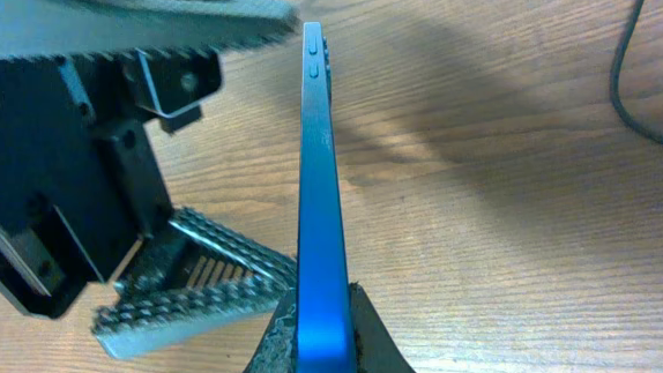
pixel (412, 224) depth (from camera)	31.5 centimetres
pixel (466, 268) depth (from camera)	28.6 centimetres
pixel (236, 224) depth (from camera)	39.8 centimetres
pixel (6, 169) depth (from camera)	10.0 centimetres
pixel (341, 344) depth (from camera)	6.4 centimetres
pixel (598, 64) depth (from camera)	29.2 centimetres
